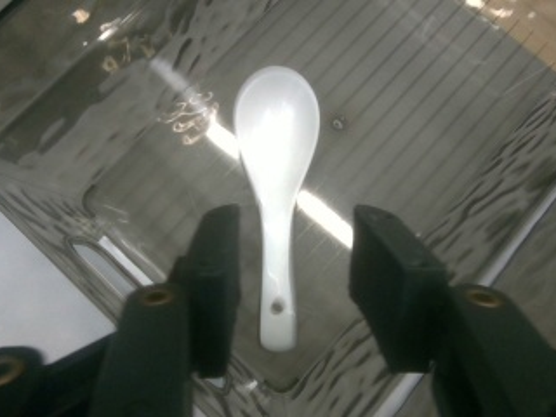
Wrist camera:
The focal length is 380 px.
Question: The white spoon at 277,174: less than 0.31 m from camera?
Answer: Yes.

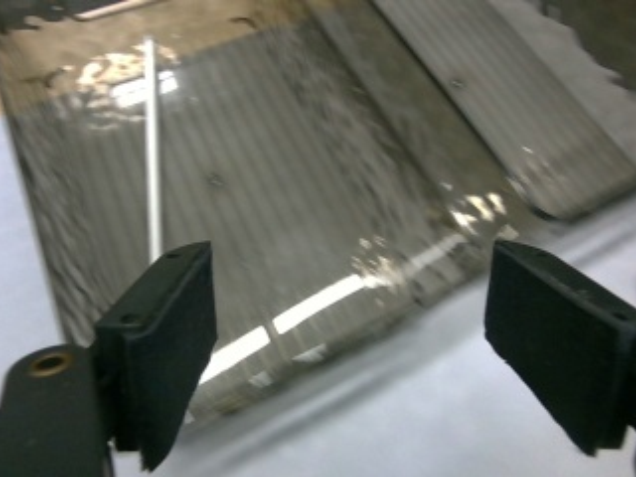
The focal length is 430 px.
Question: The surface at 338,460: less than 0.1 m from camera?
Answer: No.

